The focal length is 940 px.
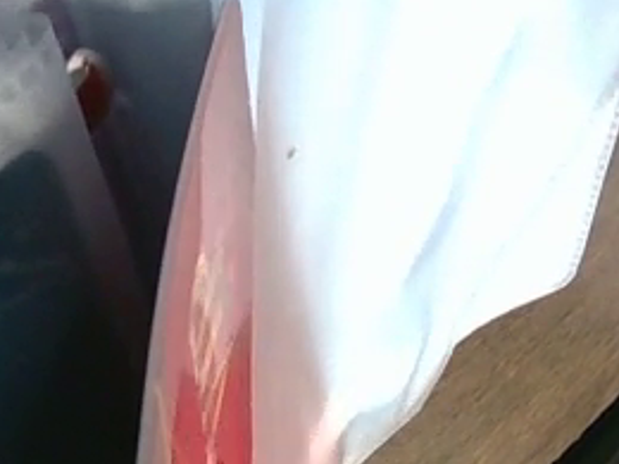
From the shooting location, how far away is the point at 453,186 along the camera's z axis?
118 mm

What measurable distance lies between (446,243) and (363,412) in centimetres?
2.6

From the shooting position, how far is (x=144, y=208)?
78mm

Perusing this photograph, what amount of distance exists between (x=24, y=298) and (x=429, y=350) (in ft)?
0.26

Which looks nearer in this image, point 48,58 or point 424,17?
point 48,58

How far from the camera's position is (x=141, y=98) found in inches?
2.86

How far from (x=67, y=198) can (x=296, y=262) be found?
3.4cm

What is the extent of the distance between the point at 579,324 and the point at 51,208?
0.20 m

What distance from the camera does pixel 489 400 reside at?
0.21 m

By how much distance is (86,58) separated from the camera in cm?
6.7

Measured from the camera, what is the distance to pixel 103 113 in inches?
2.76

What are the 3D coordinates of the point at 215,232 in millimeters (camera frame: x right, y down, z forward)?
(-8, 0, 78)

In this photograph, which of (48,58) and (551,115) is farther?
(551,115)

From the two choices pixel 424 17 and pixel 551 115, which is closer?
pixel 424 17

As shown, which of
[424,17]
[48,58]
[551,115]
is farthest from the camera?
[551,115]

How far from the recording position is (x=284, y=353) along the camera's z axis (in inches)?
4.11

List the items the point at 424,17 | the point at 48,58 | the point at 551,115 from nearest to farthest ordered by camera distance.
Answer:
the point at 48,58 → the point at 424,17 → the point at 551,115

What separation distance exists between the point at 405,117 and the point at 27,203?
1.87 inches

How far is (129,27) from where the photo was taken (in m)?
0.07

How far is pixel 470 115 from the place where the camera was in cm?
11.1

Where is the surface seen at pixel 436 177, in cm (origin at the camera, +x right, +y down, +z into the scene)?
(1.5, -0.6, 11.3)

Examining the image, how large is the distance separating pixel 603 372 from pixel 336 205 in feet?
0.70

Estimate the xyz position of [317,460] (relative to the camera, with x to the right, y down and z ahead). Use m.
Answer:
(0.001, 0.030, 0.123)
